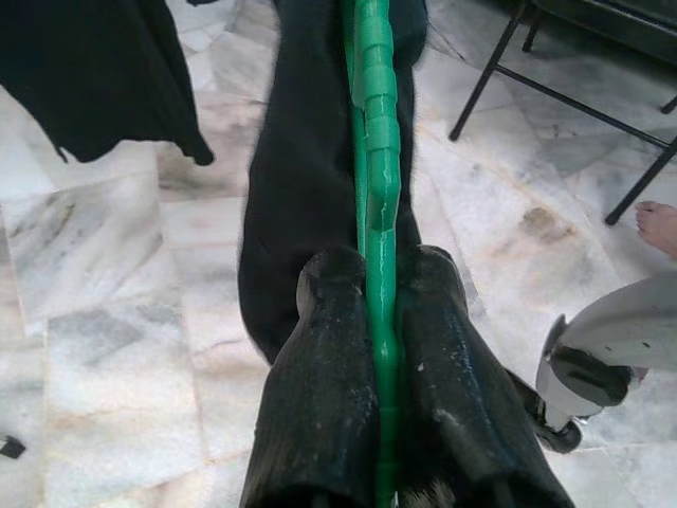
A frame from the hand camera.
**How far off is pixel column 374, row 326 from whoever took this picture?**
It's about 7 cm away.

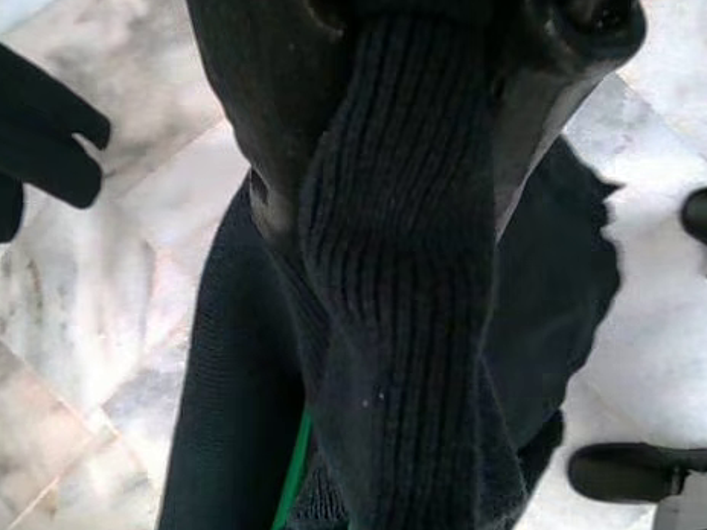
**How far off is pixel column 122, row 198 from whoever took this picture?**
It's about 90 cm away.

